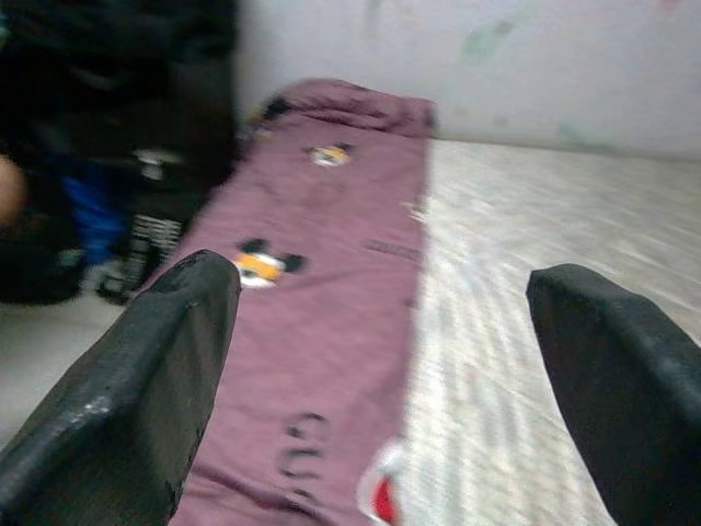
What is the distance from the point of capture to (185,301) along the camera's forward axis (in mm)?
72

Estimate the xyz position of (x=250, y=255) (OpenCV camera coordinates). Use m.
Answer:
(-0.177, -0.007, 0.779)

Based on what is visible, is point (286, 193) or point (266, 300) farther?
point (286, 193)

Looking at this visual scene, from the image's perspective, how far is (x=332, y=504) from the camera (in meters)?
0.422

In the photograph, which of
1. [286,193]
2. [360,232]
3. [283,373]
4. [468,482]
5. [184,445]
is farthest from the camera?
[286,193]

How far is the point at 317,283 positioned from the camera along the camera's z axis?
2.354 feet

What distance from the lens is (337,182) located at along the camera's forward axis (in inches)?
39.20

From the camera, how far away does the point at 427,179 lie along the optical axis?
105.1 cm

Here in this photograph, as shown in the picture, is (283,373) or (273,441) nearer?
(273,441)

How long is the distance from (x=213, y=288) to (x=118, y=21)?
1.028m

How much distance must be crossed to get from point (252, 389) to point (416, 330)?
25.5 cm

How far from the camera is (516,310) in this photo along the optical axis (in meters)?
0.713

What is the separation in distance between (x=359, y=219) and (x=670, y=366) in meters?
0.815

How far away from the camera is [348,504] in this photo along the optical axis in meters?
0.422

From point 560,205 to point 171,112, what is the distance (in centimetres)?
91.9

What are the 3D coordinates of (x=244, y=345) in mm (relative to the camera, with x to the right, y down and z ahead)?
(-144, 115, 601)

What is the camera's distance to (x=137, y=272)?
116.3 cm

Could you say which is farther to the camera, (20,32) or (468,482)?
(20,32)

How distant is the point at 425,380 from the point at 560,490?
0.188 meters

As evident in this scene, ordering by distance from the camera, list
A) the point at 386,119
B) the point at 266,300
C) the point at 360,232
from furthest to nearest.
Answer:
1. the point at 386,119
2. the point at 360,232
3. the point at 266,300

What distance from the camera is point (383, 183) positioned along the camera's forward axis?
0.997 m

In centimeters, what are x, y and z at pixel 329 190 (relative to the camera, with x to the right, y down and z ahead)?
(-4.9, -15.1, 96.6)

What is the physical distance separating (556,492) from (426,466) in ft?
0.450
